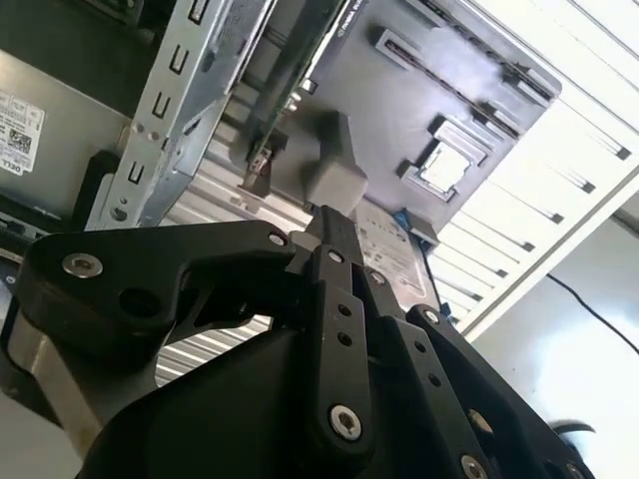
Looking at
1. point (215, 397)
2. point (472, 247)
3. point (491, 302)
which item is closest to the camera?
point (215, 397)

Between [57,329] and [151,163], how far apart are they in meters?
0.139

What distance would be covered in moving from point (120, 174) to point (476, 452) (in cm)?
19.0

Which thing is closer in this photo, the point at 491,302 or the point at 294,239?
the point at 294,239

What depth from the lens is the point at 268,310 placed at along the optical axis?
109 millimetres

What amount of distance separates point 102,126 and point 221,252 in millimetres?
147

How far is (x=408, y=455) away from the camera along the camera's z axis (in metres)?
0.069

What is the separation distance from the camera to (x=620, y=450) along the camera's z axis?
1749mm

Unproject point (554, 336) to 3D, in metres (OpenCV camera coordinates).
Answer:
(0.776, 0.323, 1.288)

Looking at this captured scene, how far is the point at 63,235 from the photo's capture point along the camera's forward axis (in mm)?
74

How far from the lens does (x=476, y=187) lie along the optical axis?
36.8cm

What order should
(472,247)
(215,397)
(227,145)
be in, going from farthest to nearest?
(472,247) > (227,145) > (215,397)

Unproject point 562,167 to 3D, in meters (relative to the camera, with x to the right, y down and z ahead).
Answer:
(0.229, -0.067, 0.367)

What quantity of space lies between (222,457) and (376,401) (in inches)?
1.36

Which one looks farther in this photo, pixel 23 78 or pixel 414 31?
pixel 414 31

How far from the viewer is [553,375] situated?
55.30 inches

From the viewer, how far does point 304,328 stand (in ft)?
0.292

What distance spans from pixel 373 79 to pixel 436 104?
2.26 inches

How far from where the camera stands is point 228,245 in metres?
0.096

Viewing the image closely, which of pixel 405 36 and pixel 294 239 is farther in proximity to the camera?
pixel 405 36

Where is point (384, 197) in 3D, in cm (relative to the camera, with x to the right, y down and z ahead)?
(6.2, -4.0, 37.4)

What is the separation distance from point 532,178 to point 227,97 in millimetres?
289

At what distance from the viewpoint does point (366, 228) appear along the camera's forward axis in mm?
322
